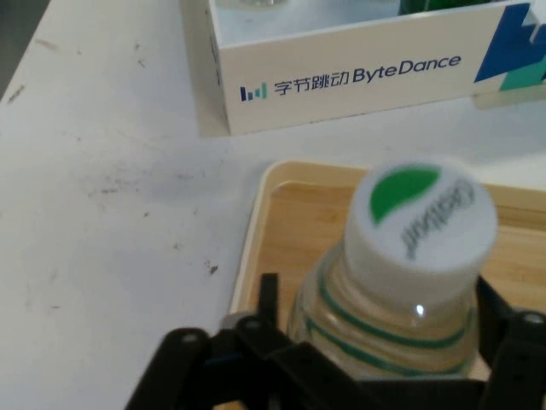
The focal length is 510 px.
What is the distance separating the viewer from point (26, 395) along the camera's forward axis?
0.288 m

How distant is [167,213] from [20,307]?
105 millimetres

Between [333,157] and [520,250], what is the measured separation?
13.4 cm

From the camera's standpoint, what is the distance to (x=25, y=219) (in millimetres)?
347

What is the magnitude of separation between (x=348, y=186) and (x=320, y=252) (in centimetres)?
5.3

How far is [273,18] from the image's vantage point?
0.438 meters

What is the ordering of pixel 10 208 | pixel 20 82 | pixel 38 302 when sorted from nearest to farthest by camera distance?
pixel 38 302
pixel 10 208
pixel 20 82

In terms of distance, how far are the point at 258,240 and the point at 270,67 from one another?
110mm

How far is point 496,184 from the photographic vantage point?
0.328 metres

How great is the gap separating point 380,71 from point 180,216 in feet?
0.545

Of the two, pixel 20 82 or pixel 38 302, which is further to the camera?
pixel 20 82

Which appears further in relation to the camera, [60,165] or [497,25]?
[60,165]

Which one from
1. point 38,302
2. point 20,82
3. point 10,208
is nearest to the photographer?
point 38,302

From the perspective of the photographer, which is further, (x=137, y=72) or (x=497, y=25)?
(x=137, y=72)

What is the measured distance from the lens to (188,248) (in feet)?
1.088

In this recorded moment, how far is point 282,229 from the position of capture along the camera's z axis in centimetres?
33.5

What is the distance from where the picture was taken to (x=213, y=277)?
32.1 cm

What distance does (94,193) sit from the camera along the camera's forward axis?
35.6cm

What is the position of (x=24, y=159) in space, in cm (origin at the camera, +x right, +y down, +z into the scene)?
(-17.8, -3.2, 37.3)

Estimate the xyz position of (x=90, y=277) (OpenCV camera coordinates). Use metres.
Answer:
(-0.114, 0.045, 0.324)

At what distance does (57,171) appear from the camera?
0.367m

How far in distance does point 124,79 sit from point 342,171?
194mm

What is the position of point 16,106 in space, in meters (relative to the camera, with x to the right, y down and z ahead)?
(-0.197, -0.075, 0.399)
